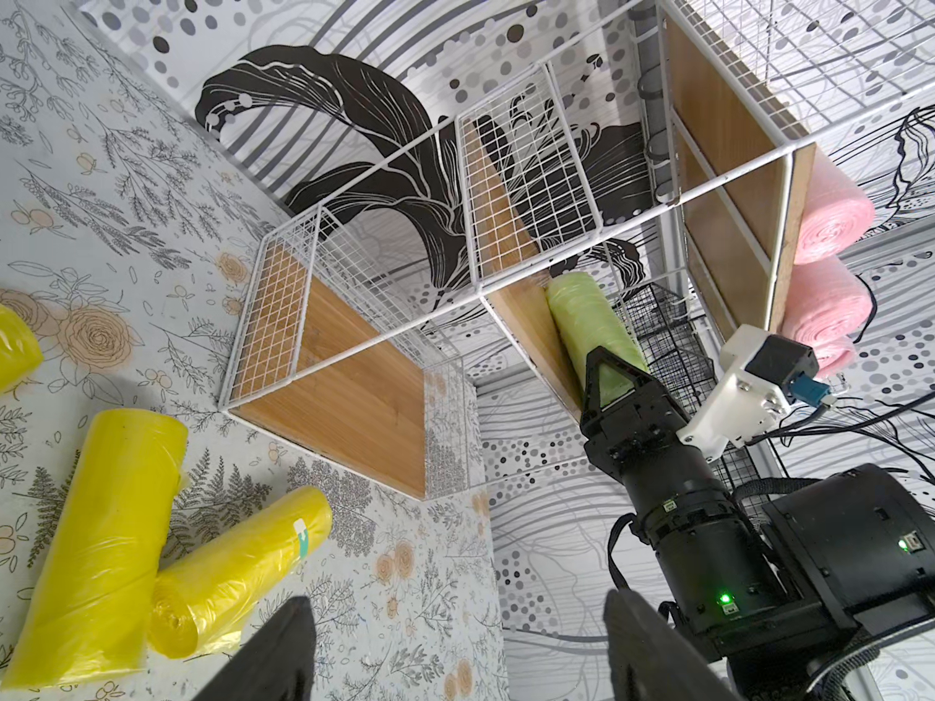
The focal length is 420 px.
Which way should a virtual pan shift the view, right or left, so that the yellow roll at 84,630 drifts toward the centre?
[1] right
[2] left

2

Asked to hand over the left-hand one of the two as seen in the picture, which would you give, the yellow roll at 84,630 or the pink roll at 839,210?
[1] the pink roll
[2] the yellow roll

2

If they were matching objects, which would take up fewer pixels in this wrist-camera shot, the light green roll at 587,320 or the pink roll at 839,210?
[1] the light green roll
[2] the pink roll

1

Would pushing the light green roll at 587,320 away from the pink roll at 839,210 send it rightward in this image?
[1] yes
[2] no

2

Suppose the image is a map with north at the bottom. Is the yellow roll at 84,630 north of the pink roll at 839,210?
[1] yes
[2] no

1

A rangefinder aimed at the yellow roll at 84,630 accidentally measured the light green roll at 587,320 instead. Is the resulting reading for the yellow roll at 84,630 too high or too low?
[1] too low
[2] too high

2

